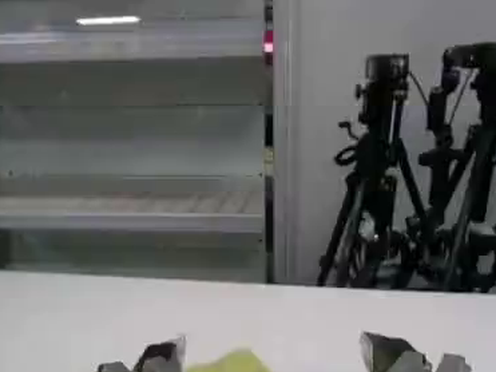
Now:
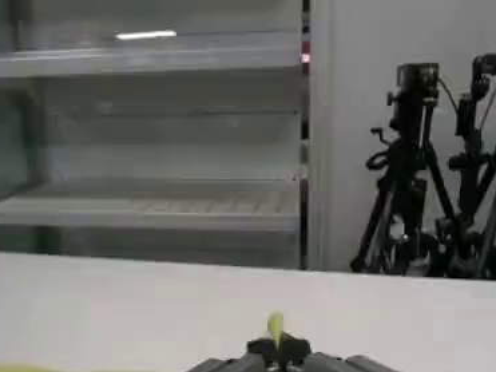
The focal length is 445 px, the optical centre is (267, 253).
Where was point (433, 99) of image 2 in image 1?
[403, 92]
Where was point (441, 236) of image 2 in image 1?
[412, 234]
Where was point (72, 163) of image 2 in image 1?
[22, 159]
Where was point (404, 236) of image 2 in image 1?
[374, 235]
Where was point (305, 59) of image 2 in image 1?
[268, 49]
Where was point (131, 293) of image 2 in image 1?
[69, 314]
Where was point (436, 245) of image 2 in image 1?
[406, 243]
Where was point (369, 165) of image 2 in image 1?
[337, 160]
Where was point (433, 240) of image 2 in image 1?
[404, 238]
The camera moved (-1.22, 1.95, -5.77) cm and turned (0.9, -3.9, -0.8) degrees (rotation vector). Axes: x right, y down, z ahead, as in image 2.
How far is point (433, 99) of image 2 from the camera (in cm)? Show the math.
In image 1: (403, 92)
Lens distortion: small
Corrected for the turn = (403, 92) rotated by (-0.9, 3.9, 0.8) degrees = (438, 98)
Disparity in x = 438 - 433 = 5 px, too small to triangulate
Depth by eye ≈ 92.5 cm
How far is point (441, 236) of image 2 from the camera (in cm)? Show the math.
In image 1: (412, 234)
Lens distortion: small
Corrected for the turn = (412, 234) rotated by (-0.9, 3.9, 0.8) degrees = (446, 243)
Disparity in y = 243 - 236 = 7 px, too small to triangulate
Depth by eye ≈ 111.8 cm
